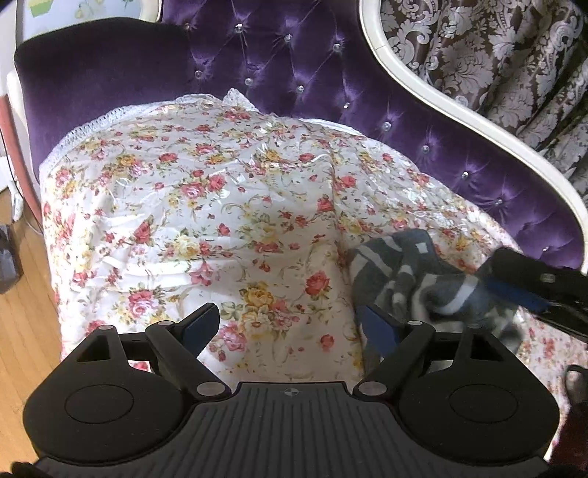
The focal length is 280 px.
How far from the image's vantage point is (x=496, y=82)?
14.46 inches

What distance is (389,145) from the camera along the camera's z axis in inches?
20.59

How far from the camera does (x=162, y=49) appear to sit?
0.38 m

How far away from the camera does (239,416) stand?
5.1 cm

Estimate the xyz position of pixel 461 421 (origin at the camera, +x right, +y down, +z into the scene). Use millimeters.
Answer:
(38, 39, 42)

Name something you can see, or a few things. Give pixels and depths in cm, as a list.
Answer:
- floral sheet (220, 205): 29.9 cm
- purple tufted sofa (294, 74): 49.0 cm

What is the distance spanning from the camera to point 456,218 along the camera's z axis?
0.44 meters

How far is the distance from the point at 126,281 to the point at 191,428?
220mm

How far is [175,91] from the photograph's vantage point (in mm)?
447

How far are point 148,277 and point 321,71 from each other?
1.635 ft

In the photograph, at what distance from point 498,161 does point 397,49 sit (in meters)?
0.32

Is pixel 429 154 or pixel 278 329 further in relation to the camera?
pixel 429 154

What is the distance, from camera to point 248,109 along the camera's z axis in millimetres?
530

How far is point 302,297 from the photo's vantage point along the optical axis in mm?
253

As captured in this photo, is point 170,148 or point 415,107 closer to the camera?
point 170,148

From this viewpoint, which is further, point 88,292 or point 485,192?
point 485,192

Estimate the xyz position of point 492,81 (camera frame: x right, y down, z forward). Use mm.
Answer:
(414, -336, 366)

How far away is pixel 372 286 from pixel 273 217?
0.13 meters
